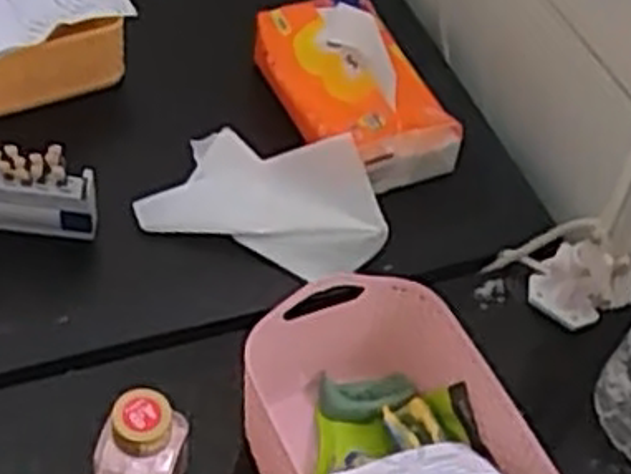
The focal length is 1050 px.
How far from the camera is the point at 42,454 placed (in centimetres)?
60.6

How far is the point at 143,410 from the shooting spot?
1.724 ft

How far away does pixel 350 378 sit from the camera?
2.055 feet

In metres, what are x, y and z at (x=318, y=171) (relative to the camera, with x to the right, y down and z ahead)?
(0.002, -0.051, 0.808)

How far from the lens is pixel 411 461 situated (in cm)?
55.1

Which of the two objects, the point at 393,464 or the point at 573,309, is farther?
the point at 573,309

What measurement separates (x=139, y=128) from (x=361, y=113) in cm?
20.2

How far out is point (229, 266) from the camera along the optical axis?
0.792 m

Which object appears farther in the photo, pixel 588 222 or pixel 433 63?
pixel 433 63

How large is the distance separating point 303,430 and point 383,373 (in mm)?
57

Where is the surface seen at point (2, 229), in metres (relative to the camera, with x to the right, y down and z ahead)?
(-0.239, -0.006, 0.787)

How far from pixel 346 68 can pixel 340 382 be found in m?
0.299

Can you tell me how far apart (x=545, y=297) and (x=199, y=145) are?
0.305 meters

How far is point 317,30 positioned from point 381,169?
0.132 meters

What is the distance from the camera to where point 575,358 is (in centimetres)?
70.9

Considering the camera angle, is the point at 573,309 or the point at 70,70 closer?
the point at 573,309

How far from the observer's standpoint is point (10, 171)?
734 millimetres

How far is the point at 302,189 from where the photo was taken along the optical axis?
2.649ft

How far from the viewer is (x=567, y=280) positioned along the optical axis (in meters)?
0.695

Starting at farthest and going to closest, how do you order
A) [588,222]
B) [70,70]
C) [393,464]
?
[70,70] → [588,222] → [393,464]

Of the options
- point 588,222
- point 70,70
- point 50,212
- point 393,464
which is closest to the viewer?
point 393,464

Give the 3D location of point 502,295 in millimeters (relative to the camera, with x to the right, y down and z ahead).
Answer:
(126, 39, 721)

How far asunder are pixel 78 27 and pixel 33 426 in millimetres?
376
